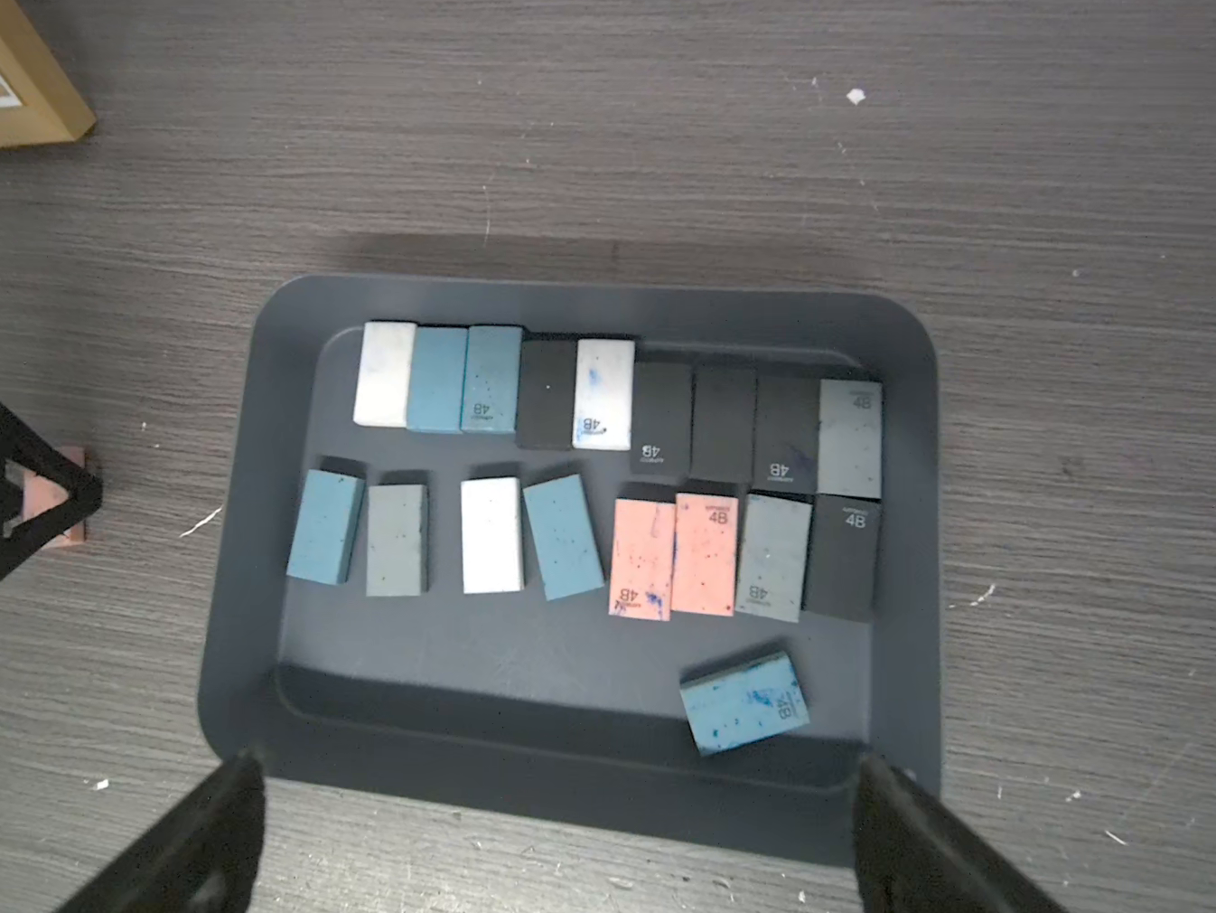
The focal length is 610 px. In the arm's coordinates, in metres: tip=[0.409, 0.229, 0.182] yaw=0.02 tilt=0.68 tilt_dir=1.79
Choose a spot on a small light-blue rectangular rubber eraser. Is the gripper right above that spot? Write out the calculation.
Small light-blue rectangular rubber eraser: at (745, 706)
Spot straight below the gripper: (635, 651)
Error right in the picture ~ 0.044 m
Error up in the picture ~ -0.017 m
Picture right, in the arm's axes = (cos(yaw), sin(yaw)) = (cos(0.02), sin(0.02)) = (1.000, 0.020)
Picture up, in the arm's axes = (-sin(yaw), cos(yaw)) = (-0.020, 1.000)
Move = error right * picture right + error up * picture up = 0.044 * (1.000, 0.020) + (-0.017) * (-0.020, 1.000) = (0.044, -0.016) m
Target = tip + move = (0.409, 0.229) + (0.044, -0.016) = (0.453, 0.213) m
Length of the move = sqrt(0.044**2 + (-0.016)**2) = 0.047 m
Lined up (within 0.02 m)? 0.047 >= 0.02, so no
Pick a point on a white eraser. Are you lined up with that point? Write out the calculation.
White eraser: at (486, 494)
Spot straight below the gripper: (635, 651)
Error right in the picture ~ -0.062 m
Error up in the picture ~ 0.060 m
Picture right, in the arm's axes = (cos(yaw), sin(yaw)) = (cos(0.02), sin(0.02)) = (1.000, 0.020)
Picture up, in the arm's axes = (-sin(yaw), cos(yaw)) = (-0.020, 1.000)
Move = error right * picture right + error up * picture up = -0.062 * (1.000, 0.020) + 0.060 * (-0.020, 1.000) = (-0.063, 0.059) m
Target = tip + move = (0.409, 0.229) + (-0.063, 0.059) = (0.346, 0.288) m
Length of the move = sqrt((-0.063)**2 + 0.059**2) = 0.086 m
Lined up (within 0.02 m)? 0.086 >= 0.02, so no
